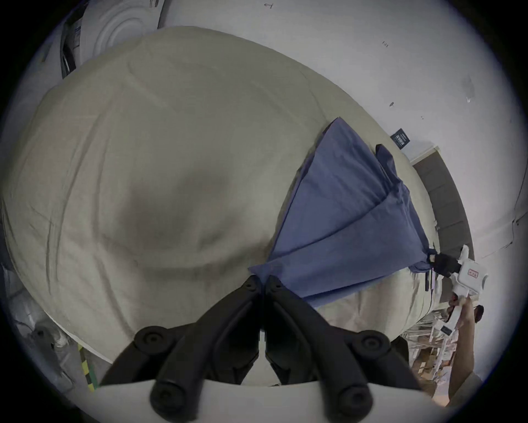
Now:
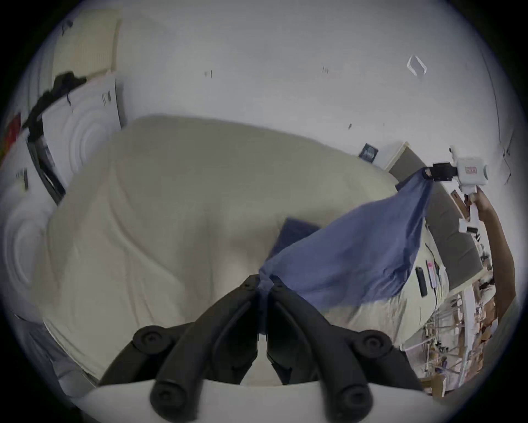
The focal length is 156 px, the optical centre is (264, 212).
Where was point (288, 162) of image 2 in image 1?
[332, 95]
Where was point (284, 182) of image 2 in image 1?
[329, 102]
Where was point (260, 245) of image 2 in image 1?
[303, 126]
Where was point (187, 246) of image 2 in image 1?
[207, 90]
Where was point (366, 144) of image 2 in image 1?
[400, 130]
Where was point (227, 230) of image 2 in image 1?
[265, 98]
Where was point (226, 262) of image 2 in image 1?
[256, 119]
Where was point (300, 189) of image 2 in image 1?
[344, 116]
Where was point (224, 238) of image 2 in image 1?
[260, 101]
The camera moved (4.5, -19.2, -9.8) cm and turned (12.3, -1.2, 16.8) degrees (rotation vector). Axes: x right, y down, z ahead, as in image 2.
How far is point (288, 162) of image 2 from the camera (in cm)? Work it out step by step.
In image 1: (332, 95)
Lens distortion: too large to triangulate
Depth ≈ 64.2 cm
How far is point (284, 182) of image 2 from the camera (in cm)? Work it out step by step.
In image 1: (329, 102)
Lens distortion: too large to triangulate
Depth ≈ 54.5 cm
